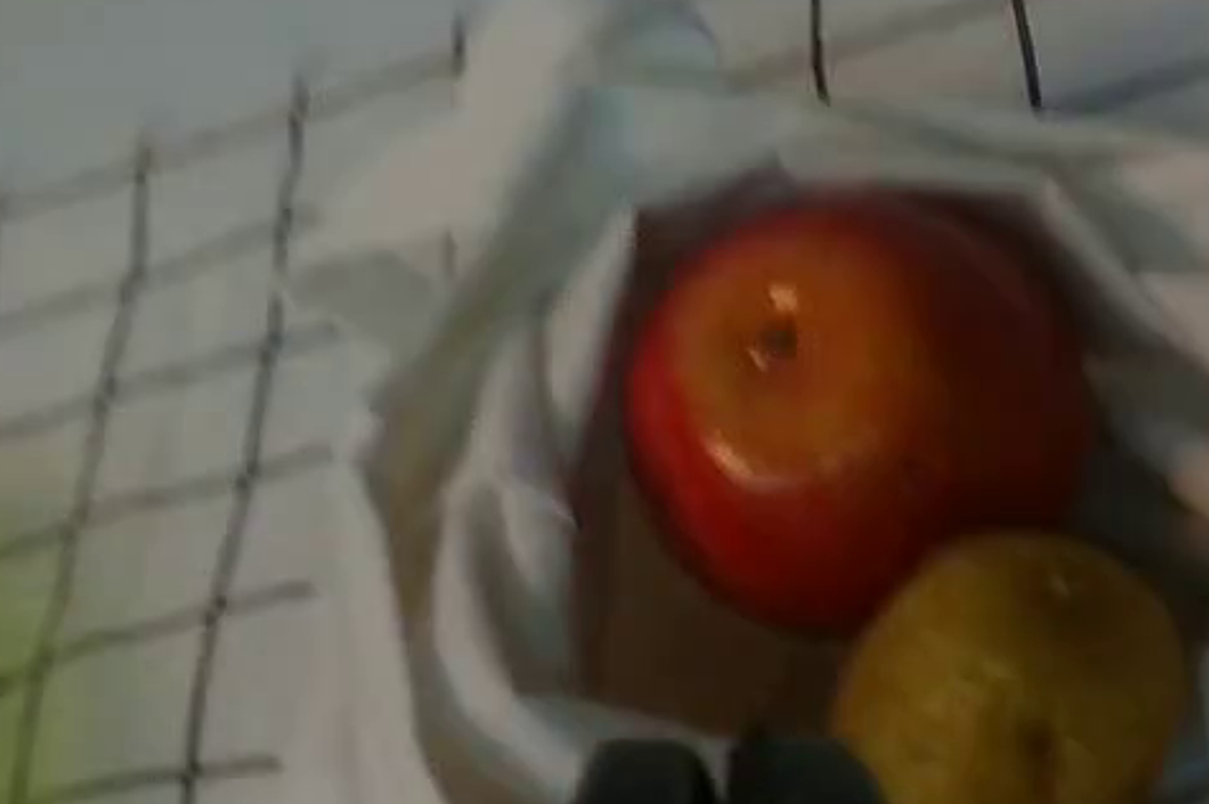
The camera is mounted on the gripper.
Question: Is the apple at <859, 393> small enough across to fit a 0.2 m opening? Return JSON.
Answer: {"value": true}

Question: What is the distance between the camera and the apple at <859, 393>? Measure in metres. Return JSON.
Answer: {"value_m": 0.393}

